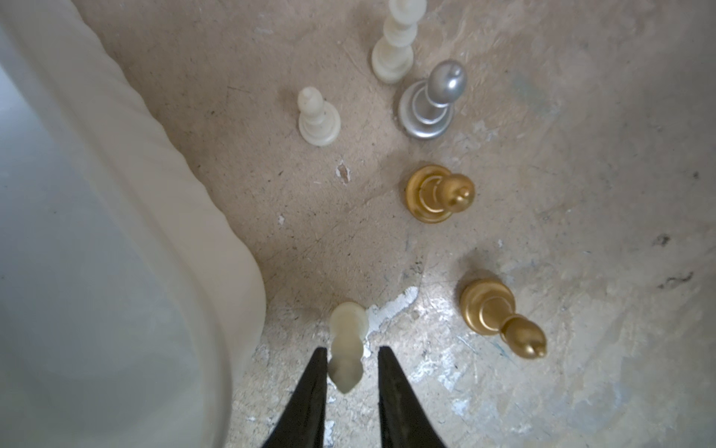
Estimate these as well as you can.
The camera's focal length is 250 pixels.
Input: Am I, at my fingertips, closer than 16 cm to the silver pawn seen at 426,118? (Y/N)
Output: Y
